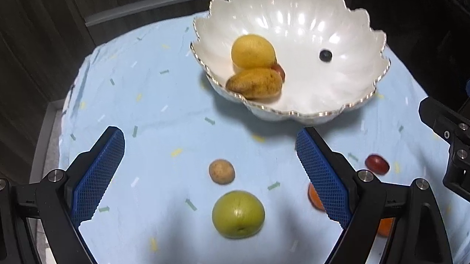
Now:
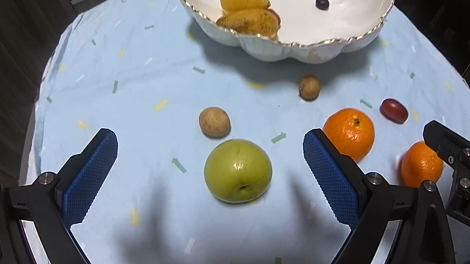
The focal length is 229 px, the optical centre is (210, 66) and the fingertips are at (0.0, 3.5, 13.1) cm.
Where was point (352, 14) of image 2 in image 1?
[352, 68]
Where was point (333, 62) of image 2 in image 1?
[327, 123]
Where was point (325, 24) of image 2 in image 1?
[326, 77]
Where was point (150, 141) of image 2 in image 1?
[167, 182]
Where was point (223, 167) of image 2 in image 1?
[227, 214]
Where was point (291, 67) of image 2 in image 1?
[290, 124]
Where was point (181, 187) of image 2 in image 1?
[192, 222]
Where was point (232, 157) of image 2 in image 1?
[235, 206]
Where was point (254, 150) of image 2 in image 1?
[251, 201]
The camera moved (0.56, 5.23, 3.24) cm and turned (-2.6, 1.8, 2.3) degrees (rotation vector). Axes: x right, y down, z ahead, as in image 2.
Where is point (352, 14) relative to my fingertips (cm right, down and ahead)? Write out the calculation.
Match in image 1: (352, 68)
Lens distortion: too large to triangulate
Estimated depth: about 26.9 cm
Right of the camera: about 19.8 cm
Down from the camera: about -7.2 cm
From the fingertips = (right, down, depth) - fingertips = (19.8, -7.2, 26.9) - (0.0, 3.5, 13.1) = (19.8, -10.7, 13.8) cm
If I closed now, would that point be between the fingertips? no
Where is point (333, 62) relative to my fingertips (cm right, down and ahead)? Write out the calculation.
Match in image 1: (327, 123)
Lens distortion: too large to triangulate
Estimated depth: about 23.6 cm
Right of the camera: about 14.2 cm
Down from the camera: about -0.5 cm
From the fingertips = (right, down, depth) - fingertips = (14.2, -0.5, 23.6) - (0.0, 3.5, 13.1) = (14.2, -4.0, 10.5) cm
If I closed now, would that point be between the fingertips? no
